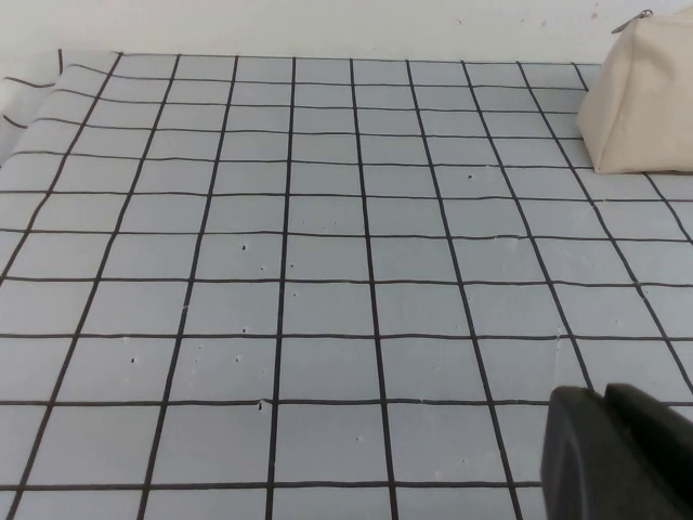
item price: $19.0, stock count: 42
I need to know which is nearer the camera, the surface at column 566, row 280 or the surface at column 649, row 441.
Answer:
surface at column 649, row 441
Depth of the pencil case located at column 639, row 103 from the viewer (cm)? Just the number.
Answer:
41.8
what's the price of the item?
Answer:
$19.0
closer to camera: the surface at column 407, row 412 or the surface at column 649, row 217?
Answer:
surface at column 407, row 412
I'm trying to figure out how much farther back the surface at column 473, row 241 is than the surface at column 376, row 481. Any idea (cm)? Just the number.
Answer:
12.2
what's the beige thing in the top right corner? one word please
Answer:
pouch
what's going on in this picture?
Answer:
a beige zippered pouch sits at the far right of a white surface with a black grid pattern, with a dark gripper part poking in at the bottom right.
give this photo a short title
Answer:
pouch on a checked cloth
